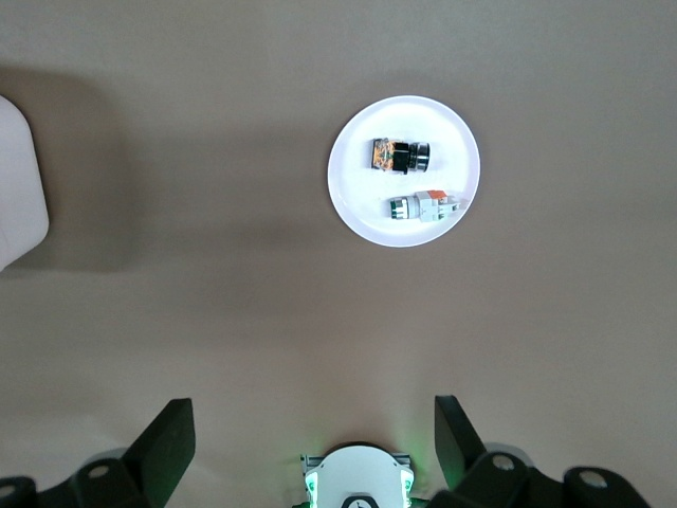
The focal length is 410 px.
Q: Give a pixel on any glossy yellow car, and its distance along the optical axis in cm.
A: Not in view
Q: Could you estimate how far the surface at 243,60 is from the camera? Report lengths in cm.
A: 46 centimetres
